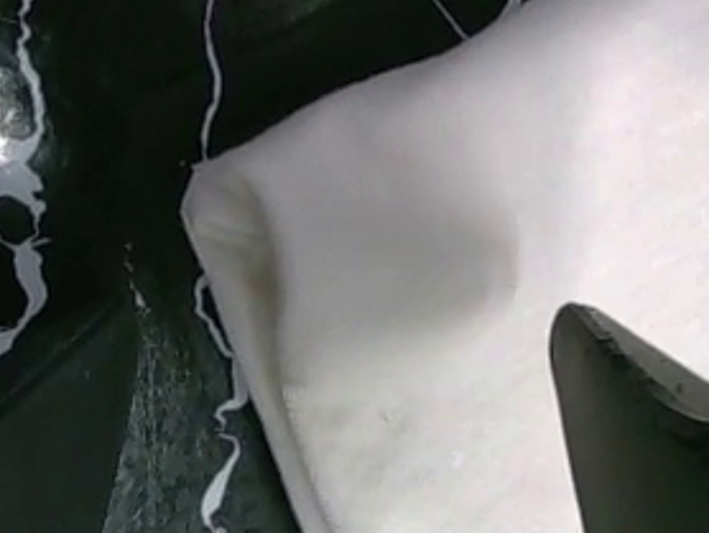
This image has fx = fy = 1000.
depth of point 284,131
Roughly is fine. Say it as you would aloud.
Five inches
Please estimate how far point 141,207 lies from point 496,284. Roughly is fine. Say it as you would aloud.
Two inches
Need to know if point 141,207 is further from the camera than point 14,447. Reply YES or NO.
YES
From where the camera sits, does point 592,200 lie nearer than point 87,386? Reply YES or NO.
NO
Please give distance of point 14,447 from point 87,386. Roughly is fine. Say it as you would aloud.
One inch
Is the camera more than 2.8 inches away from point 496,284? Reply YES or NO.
YES
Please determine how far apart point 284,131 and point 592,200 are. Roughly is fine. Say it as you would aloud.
Two inches
